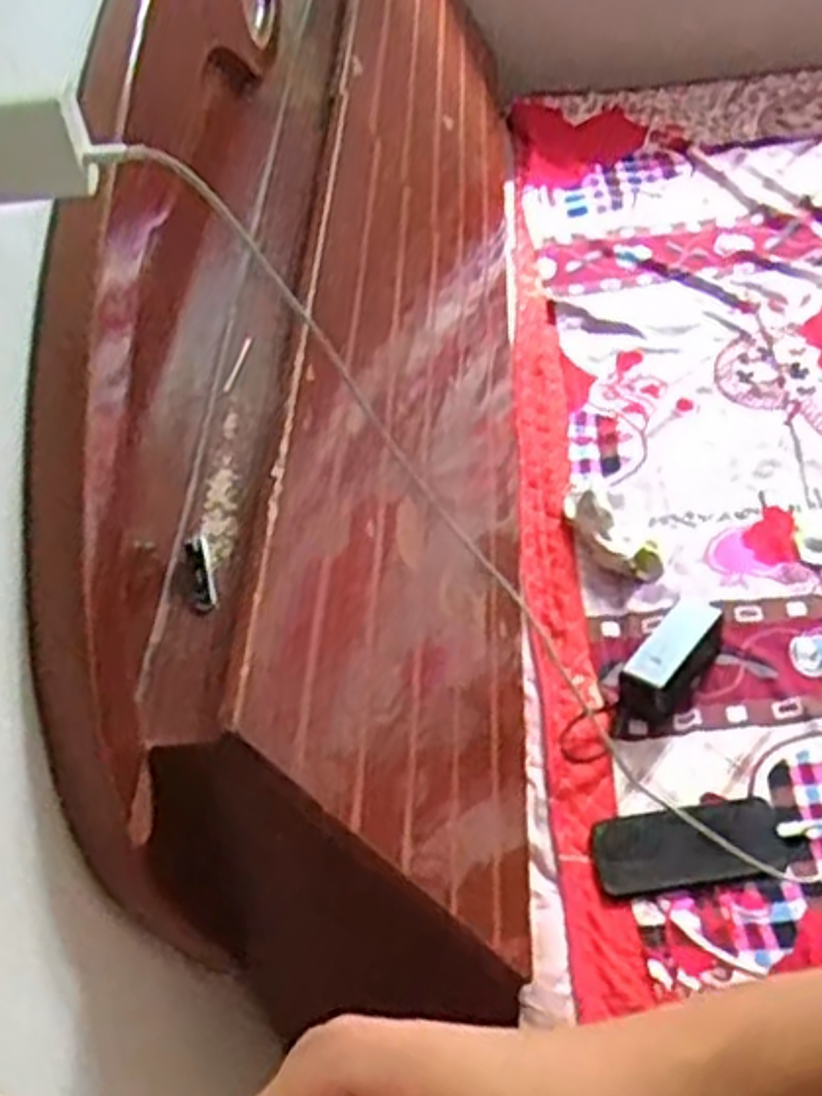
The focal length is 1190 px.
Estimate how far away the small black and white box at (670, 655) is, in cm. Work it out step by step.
Edge pixels: (705, 603), (638, 719)
Actual size ≈ 13.3 cm
Apparent size = √((705 - 638)² + (719 - 603)²) = 134 px
Depth = focal length · actual size / apparent size = 1190 · 13.3 / 134 = 118.1 cm
